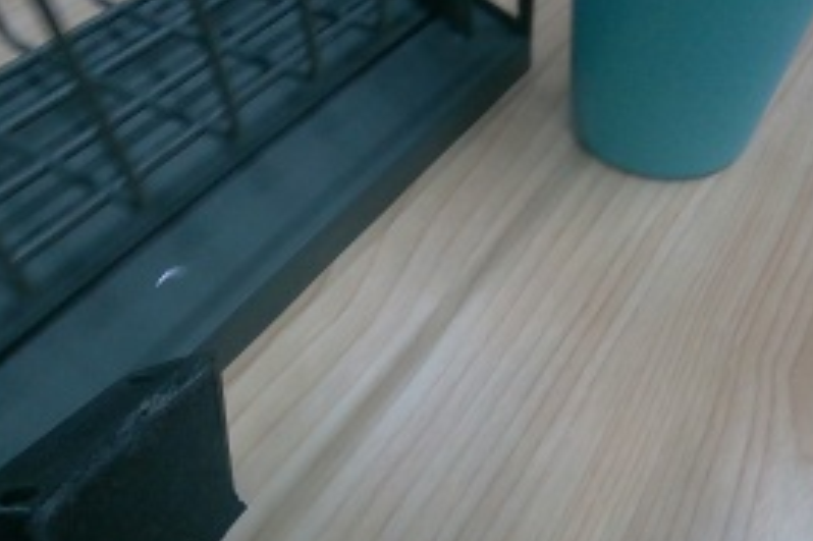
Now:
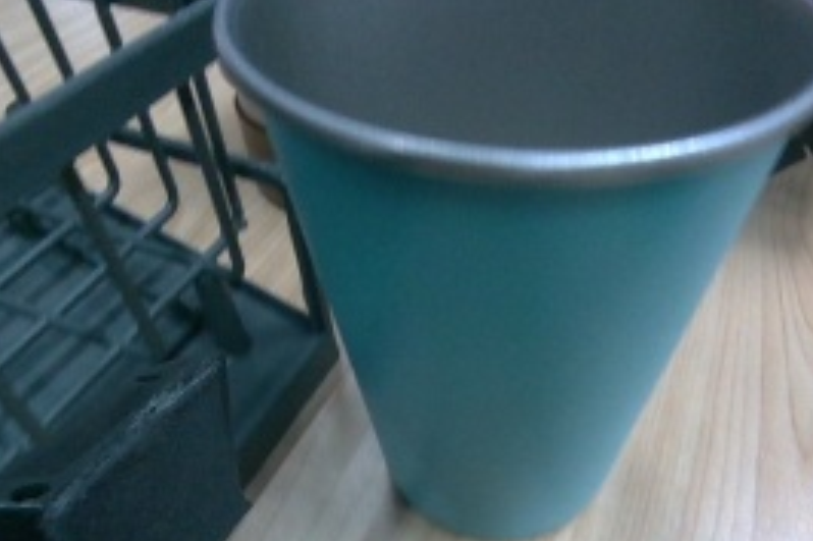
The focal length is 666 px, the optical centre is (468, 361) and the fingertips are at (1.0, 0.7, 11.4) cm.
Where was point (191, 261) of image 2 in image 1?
out of view
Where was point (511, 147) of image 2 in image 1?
out of view
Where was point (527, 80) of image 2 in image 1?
out of view
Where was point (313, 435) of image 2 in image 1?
[514, 107]
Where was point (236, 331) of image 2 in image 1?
[466, 19]
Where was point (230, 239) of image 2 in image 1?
out of view
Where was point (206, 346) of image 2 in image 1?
[439, 29]
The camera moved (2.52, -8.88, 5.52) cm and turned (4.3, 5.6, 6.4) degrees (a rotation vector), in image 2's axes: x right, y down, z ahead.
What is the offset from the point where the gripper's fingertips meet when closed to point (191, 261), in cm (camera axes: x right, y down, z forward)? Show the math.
In image 1: out of view, so can't triangulate
Estimated depth ≈ 18.2 cm
Right of the camera = (x - centre x) × depth / focal length = (191 - 468) × 18.2 / 666 = -7.6 cm
Down from the camera = (y - centre y) × depth / focal length = (261 - 361) × 18.2 / 666 = -2.7 cm
Offset = (right, down, depth) - fingertips = (-7.6, -2.7, 18.2) - (1.0, 0.7, 11.4) = (-8.6, -3.4, 6.8) cm
If I closed now, would that point be between the fingertips? no
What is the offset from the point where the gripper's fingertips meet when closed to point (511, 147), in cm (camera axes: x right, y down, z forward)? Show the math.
In image 1: out of view, so can't triangulate
Estimated depth ≈ 14.1 cm
Right of the camera = (x - centre x) × depth / focal length = (511 - 468) × 14.1 / 666 = 0.9 cm
Down from the camera = (y - centre y) × depth / focal length = (147 - 361) × 14.1 / 666 = -4.5 cm
Offset = (right, down, depth) - fingertips = (0.9, -4.5, 14.1) - (1.0, 0.7, 11.4) = (-0.1, -5.2, 2.7) cm
If I closed now, would that point be between the fingertips? no
